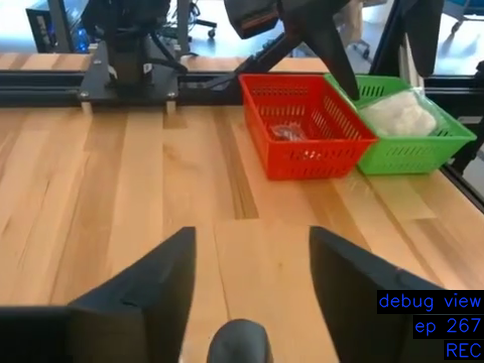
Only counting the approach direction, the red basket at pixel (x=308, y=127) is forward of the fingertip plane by 0.339 m.
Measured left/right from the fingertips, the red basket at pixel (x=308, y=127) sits 0.095 m right.
